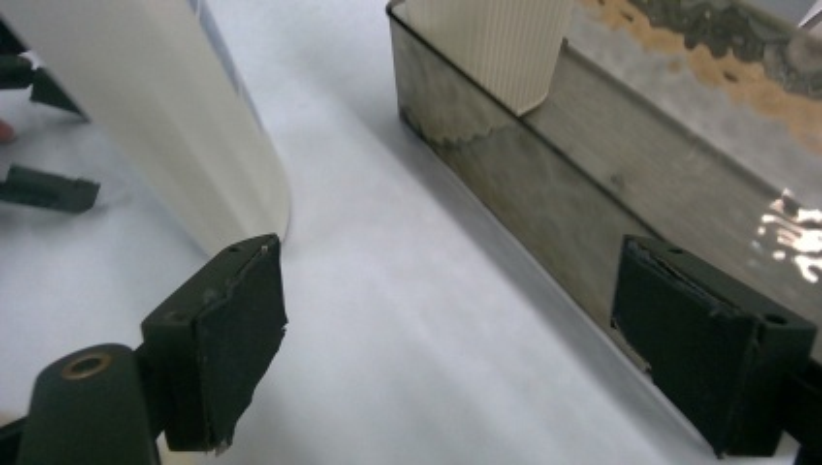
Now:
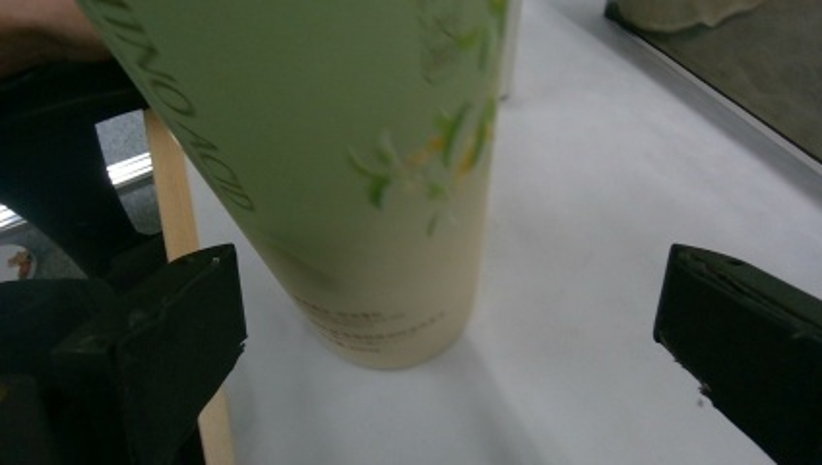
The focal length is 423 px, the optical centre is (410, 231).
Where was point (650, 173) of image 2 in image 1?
[423, 339]
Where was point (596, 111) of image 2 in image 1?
[376, 254]
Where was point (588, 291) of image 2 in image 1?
out of view
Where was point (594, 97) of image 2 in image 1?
[376, 235]
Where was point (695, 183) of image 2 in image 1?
[467, 347]
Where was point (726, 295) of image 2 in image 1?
on the gripper
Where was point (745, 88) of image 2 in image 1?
[517, 225]
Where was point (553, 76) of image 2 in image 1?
[336, 207]
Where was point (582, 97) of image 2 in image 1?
[364, 236]
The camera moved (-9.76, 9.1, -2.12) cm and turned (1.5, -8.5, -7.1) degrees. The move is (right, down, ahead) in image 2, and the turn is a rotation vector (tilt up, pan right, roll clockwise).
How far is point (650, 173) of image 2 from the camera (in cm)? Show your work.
Same point in image 1: (423, 339)
Lens distortion: small
Corrected for the turn = (423, 339) rotated by (-1.5, 8.5, 7.1) degrees = (472, 357)
Parallax in y = 357 - 173 = 184 px
Pixels from centre = 357 - 231 = 126 px
Depth = (focal length * move down - pixels from centre * move ahead) / parallax = (423 * 9.1 - 126 * (-2.12)) / 184 = (3849.3 - (-267.12)) / 184 = 4116.42 / 184 = 22.4 cm
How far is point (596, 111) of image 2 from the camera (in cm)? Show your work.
Same point in image 1: (376, 254)
Lens distortion: small
Corrected for the turn = (376, 254) rotated by (-1.5, 8.5, 7.1) degrees = (435, 265)
Parallax in x = 435 - 596 = -161 px
Pixels from centre = 435 - 410 = 25 px
Depth = (focal length * move right - pixels from centre * move ahead) / parallax = (423 * (-9.76) - 25 * (-2.12)) / (-161) = (-4128.48 - (-53)) / (-161) = -4075.48 / (-161) = 25.3 cm
